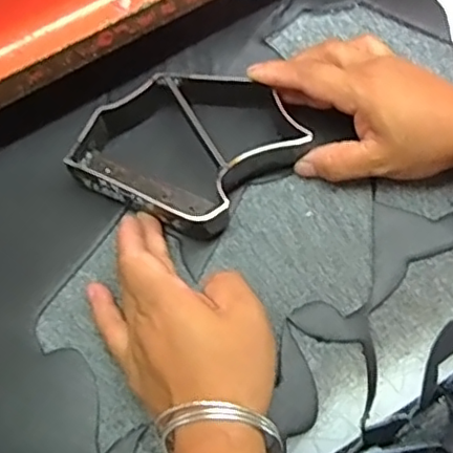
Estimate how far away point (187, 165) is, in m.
0.400
